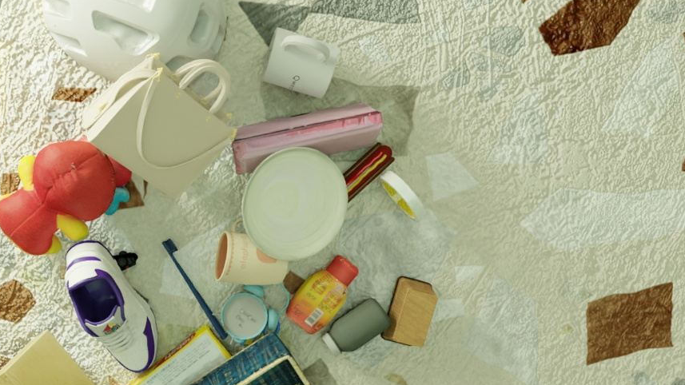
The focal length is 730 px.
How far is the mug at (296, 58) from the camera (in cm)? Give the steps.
Opposite edges: (269, 53), (333, 74)
Real size ≈ 10.1 cm
Size in the image = sqrt((333 - 269)^2 + (74 - 53)^2) = 67 px
Distance = focal length * real size / size in the image = 730 * 10.1 / 67 = 110.0 cm
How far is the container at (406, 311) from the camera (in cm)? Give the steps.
Opposite edges: (420, 280), (401, 344)
Real size ≈ 11.0 cm
Size in the image = sqrt((420 - 401)^2 + (344 - 280)^2) = 67 px
Distance = focal length * real size / size in the image = 730 * 11.0 / 67 = 119.9 cm
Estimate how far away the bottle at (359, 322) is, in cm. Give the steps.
Opposite edges: (327, 346), (383, 309)
Real size ≈ 11.2 cm
Size in the image = sqrt((383 - 327)^2 + (346 - 309)^2) = 67 px
Distance = focal length * real size / size in the image = 730 * 11.2 / 67 = 122.0 cm
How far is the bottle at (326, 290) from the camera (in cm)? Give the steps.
Opposite edges: (349, 260), (298, 326)
Real size ≈ 13.6 cm
Size in the image = sqrt((349 - 298)^2 + (326 - 260)^2) = 83 px
Distance = focal length * real size / size in the image = 730 * 13.6 / 83 = 119.6 cm
